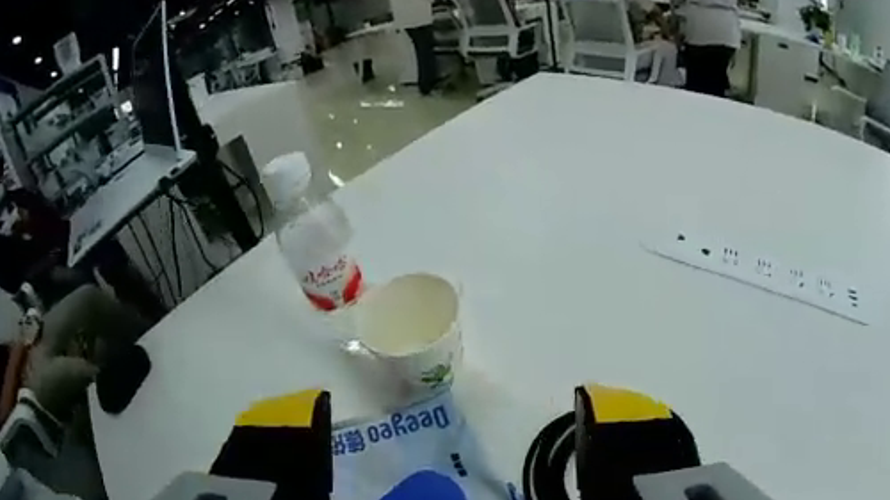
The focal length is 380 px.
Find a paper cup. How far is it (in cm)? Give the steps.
Position in the image: (406, 315)
Endpoints: (405, 276), (412, 383)
Size in the image = √((412 − 405)² + (383 − 276)²) = 107 px
True size ≈ 7.4 cm
Distance from the camera = focal length × true size ÷ size in the image = 380 × 7.4 ÷ 107 = 26.3 cm
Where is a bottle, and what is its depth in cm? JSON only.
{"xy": [312, 232], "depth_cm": 24.0}
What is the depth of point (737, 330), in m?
0.24
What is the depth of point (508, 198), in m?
0.47
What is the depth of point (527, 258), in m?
0.37
